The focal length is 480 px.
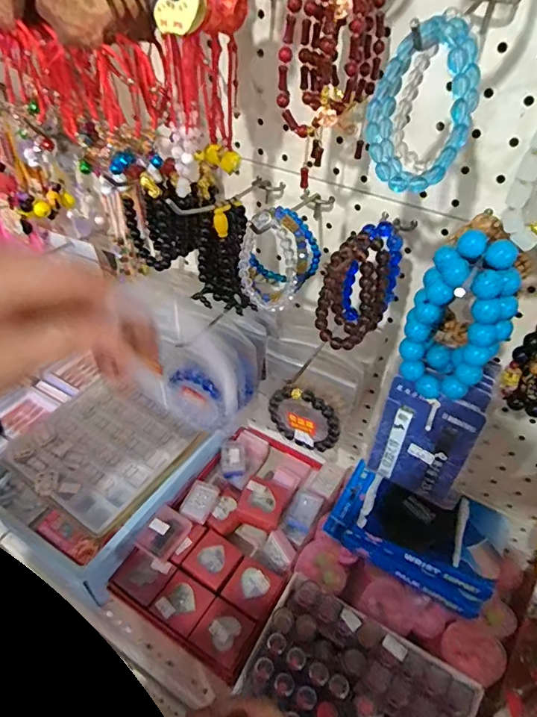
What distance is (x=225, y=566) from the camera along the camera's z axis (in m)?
0.541

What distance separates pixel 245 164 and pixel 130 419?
1.142 feet

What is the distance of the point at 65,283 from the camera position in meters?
0.196

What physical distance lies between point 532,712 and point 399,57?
0.560 m

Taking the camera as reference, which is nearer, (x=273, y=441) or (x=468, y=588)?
(x=468, y=588)

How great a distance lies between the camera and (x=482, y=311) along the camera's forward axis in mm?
282

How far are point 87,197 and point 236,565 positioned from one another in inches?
18.08

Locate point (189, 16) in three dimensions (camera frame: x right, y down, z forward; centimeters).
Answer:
(-4.3, -18.9, 26.4)

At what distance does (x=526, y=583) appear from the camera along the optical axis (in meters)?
0.531

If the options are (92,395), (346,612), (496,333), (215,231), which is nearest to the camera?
(496,333)

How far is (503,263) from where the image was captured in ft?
0.908

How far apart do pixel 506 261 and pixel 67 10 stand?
0.306 m

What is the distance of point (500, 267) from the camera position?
0.915 ft

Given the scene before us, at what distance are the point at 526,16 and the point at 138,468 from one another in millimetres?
535

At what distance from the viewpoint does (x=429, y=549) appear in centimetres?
48.3

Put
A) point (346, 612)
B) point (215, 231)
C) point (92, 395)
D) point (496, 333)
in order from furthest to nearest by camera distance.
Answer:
1. point (92, 395)
2. point (346, 612)
3. point (215, 231)
4. point (496, 333)

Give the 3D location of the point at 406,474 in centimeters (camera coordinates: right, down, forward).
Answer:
(12.1, 10.2, 42.1)

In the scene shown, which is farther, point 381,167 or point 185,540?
point 185,540

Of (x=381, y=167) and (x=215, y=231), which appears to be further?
(x=215, y=231)

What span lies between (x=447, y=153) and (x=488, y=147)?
110mm

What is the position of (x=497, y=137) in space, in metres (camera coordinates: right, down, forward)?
(0.152, -0.146, 0.316)

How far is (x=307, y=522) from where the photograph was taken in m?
0.580

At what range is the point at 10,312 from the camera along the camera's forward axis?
199 mm
